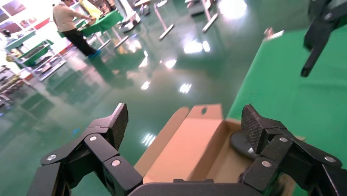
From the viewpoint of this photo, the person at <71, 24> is 352.0 cm away.
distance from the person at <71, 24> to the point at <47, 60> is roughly 133.0 cm
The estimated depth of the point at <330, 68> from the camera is 49.3 cm.
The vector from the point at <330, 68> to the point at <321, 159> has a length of 55.4 cm.
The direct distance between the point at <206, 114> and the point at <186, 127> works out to 7.4 cm.
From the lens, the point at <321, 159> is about 9.1 cm away.
